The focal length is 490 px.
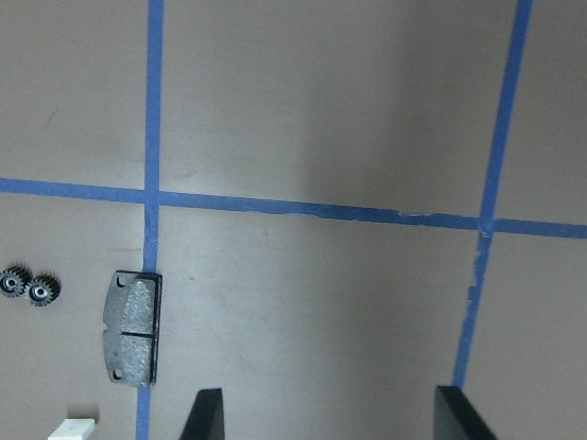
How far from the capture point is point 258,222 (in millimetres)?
356

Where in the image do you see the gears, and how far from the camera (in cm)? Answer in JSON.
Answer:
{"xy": [29, 286], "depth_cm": 35.5}

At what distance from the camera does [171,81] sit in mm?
338

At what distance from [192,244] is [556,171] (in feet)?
0.867

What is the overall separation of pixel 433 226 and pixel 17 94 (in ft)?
1.005

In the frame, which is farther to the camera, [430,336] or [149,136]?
[430,336]

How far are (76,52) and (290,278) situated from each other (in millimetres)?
215

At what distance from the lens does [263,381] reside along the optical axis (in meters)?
0.379

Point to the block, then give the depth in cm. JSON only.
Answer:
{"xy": [134, 327], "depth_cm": 36.2}

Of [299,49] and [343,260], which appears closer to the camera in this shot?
[299,49]

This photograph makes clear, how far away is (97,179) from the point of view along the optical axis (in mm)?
352

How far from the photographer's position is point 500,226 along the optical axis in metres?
0.356

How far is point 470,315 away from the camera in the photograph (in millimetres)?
368

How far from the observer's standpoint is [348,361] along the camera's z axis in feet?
1.232

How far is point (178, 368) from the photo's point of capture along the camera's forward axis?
378 mm

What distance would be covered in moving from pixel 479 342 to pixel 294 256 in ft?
0.510

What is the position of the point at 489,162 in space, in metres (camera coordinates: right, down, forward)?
(0.138, -0.040, 0.347)

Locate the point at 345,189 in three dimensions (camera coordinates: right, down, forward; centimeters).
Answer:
(3.7, -2.2, 35.2)
